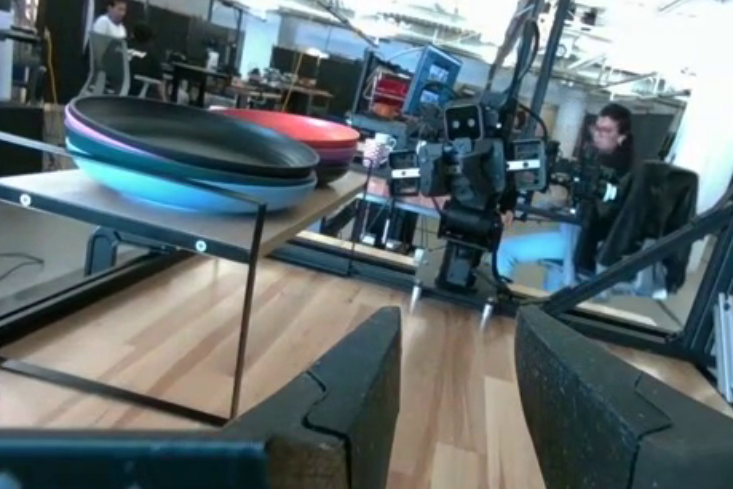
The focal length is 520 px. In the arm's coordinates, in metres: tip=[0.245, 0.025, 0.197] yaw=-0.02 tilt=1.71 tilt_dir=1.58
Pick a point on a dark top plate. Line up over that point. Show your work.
Dark top plate: pixel (209, 139)
Spot straight below the gripper: below the image
Offset right in the image ~ -0.211 m
Offset up in the image ~ 0.395 m
Image right, in the arm's axes = (cos(yaw), sin(yaw)) = (cos(-0.02), sin(-0.02)) = (1.000, -0.020)
Image up, in the arm's axes = (-sin(yaw), cos(yaw)) = (0.020, 1.000)
Move = offset right * image right + offset up * image up = -0.211 * (1.000, -0.020) + 0.395 * (0.020, 1.000) = (-0.203, 0.399) m
New position = tip + move = (0.245, 0.025) + (-0.203, 0.399) = (0.042, 0.424) m
Length of the move = sqrt((-0.203)**2 + 0.399**2) = 0.448 m
Lined up to begin with (within 0.02 m)? 0.448 >= 0.02, so no
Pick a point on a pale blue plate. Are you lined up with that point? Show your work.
Pale blue plate: pixel (178, 187)
Spot straight below the gripper: below the image
Offset right in the image ~ -0.170 m
Offset up in the image ~ 0.246 m
Image right, in the arm's axes = (cos(yaw), sin(yaw)) = (cos(-0.02), sin(-0.02)) = (1.000, -0.020)
Image up, in the arm's axes = (-sin(yaw), cos(yaw)) = (0.020, 1.000)
Move = offset right * image right + offset up * image up = -0.170 * (1.000, -0.020) + 0.246 * (0.020, 1.000) = (-0.165, 0.249) m
New position = tip + move = (0.245, 0.025) + (-0.165, 0.249) = (0.080, 0.274) m
Length of the move = sqrt((-0.165)**2 + 0.249**2) = 0.299 m
Lined up (within 0.02 m)? 0.299 >= 0.02, so no
